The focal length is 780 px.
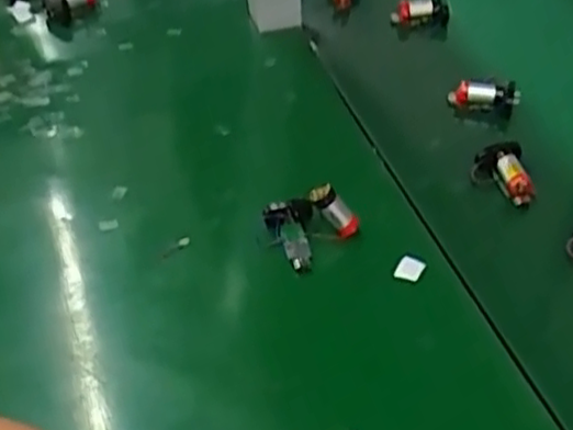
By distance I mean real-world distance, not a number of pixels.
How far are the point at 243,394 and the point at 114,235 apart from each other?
15.3 centimetres

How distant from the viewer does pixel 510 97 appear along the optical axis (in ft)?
2.059

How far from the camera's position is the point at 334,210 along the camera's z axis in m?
0.506

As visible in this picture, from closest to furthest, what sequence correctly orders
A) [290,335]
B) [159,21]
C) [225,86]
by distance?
1. [290,335]
2. [225,86]
3. [159,21]

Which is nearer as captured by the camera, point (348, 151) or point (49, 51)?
point (348, 151)

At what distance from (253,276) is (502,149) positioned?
210mm

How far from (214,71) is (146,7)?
0.152 m

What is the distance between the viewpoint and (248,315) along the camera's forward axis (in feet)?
1.524

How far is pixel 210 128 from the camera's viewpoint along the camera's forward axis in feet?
1.979

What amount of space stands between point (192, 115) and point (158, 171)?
0.074m

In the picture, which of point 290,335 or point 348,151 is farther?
point 348,151

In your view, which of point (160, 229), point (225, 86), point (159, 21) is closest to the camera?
point (160, 229)

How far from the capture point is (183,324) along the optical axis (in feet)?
1.507

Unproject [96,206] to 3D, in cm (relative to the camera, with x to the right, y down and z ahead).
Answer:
(-13.0, -0.6, 52.8)

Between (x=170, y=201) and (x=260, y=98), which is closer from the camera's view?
(x=170, y=201)

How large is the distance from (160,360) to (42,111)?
10.82 inches

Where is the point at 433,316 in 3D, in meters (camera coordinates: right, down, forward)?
(0.089, 0.062, 0.469)

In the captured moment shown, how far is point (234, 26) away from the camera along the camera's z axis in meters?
0.708

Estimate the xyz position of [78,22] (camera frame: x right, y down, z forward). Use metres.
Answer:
(-0.196, -0.181, 0.736)

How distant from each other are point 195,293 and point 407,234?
149 mm

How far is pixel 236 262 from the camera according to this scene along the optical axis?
499mm

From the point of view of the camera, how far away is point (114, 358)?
1.454 feet

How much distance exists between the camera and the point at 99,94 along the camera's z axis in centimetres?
65.4
